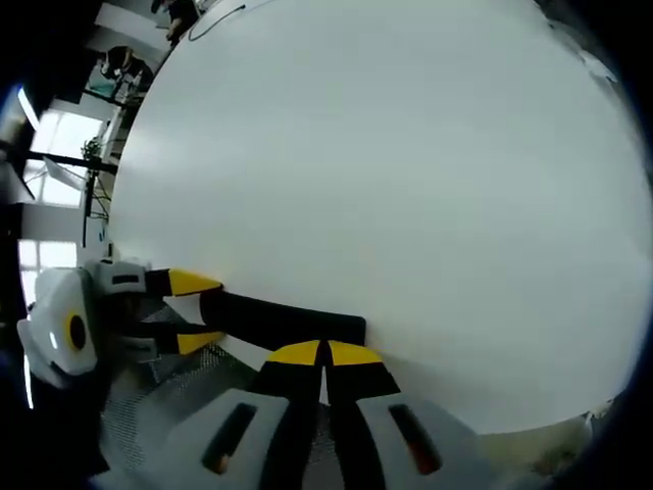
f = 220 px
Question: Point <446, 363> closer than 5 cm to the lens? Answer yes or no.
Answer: no

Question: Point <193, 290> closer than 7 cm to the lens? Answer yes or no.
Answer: no

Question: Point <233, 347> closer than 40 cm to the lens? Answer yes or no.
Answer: yes

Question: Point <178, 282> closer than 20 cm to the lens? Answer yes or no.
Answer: yes

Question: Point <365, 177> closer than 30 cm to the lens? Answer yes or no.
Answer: yes

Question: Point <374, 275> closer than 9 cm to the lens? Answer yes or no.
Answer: no

